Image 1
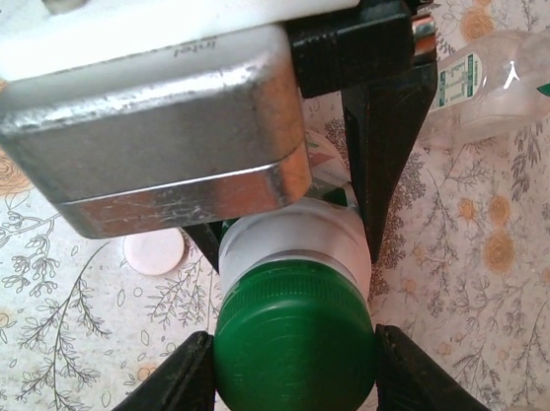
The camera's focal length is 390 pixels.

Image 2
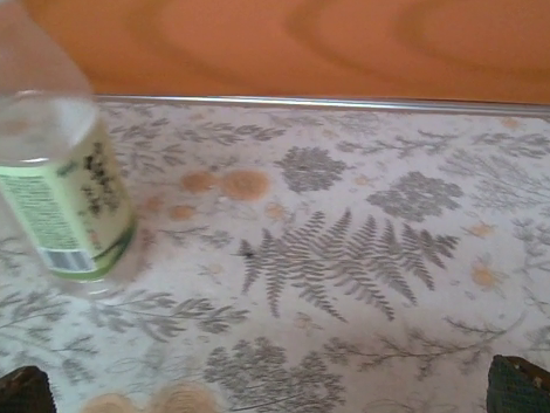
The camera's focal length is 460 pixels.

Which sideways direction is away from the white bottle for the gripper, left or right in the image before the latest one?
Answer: Left
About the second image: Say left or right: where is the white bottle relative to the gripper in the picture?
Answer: Left
